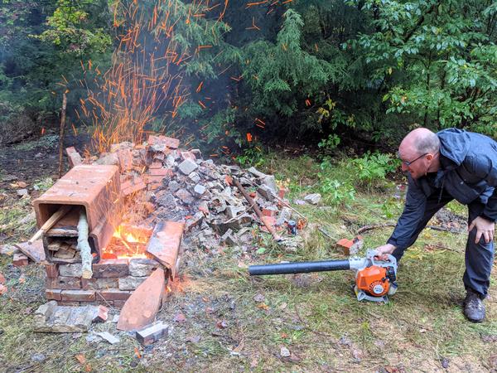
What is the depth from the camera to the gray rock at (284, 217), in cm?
482.0
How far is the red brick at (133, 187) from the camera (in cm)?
464.5
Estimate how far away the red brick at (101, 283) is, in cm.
327.3
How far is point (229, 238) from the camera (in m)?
4.36
